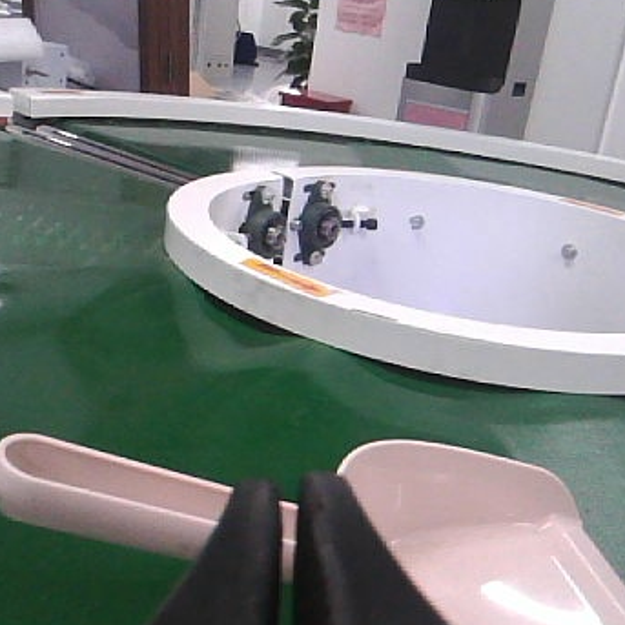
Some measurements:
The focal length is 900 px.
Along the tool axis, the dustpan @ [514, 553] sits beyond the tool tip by 0.261 m.
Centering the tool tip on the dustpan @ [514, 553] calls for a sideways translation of 0.114 m right.
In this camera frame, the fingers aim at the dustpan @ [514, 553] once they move down.
